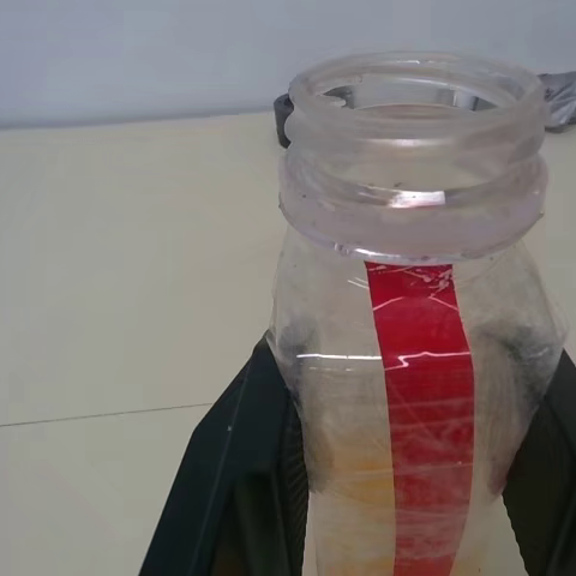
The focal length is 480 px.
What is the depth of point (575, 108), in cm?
43.0
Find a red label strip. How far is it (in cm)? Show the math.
Pixel: (420, 372)
Edge pixels: (389, 421), (473, 413)
Size in the image = √((473 - 389)² + (421 - 413)²) = 84 px
Real size ≈ 1.1 cm
Distance = focal length × real size / size in the image = 480 × 1.1 / 84 = 6.3 cm
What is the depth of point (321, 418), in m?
0.07
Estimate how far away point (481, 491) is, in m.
0.07
